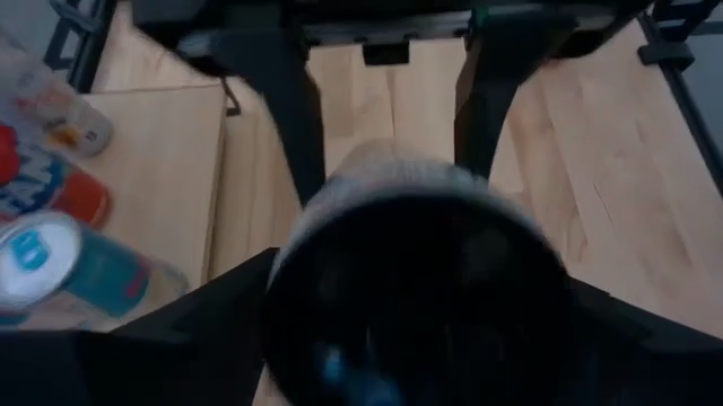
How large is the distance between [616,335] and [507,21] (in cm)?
9.4

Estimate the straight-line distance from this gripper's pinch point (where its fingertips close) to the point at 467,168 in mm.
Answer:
47

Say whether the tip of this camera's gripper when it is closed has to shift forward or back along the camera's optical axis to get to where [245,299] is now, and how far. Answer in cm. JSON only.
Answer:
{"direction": "back", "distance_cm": 3.5}

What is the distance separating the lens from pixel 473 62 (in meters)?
0.12

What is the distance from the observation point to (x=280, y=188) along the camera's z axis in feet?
1.33

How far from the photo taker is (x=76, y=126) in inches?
13.57

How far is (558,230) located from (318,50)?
1.209ft

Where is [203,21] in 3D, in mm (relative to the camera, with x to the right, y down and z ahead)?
(-54, -63, 123)

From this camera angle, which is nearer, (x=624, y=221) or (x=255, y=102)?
(x=624, y=221)

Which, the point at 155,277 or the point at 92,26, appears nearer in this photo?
the point at 155,277

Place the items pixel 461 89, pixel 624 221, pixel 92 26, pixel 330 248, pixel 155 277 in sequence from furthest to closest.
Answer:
pixel 92 26
pixel 624 221
pixel 155 277
pixel 461 89
pixel 330 248

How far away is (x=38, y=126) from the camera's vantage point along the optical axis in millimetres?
321

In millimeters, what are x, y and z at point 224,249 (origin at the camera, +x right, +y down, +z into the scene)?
(-145, 45, 380)

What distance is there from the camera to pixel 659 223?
372mm

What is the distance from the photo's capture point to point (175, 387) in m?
0.05

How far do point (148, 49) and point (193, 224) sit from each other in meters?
0.31

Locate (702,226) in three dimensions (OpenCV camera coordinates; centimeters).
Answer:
(34.5, 2.0, 36.9)

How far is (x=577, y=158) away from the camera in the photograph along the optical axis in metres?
0.41

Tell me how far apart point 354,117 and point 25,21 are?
507mm

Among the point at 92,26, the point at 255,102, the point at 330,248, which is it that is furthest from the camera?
the point at 92,26

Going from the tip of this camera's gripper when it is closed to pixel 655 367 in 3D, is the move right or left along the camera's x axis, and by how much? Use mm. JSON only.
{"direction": "right", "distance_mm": 36}

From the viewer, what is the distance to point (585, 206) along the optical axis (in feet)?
1.26

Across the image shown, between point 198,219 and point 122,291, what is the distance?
12.3 centimetres

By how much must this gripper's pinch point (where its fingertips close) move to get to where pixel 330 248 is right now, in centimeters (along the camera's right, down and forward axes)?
(-1.6, -1.1, -4.1)

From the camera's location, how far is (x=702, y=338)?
6.0 cm

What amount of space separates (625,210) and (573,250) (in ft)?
0.25

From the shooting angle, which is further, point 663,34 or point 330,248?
point 663,34
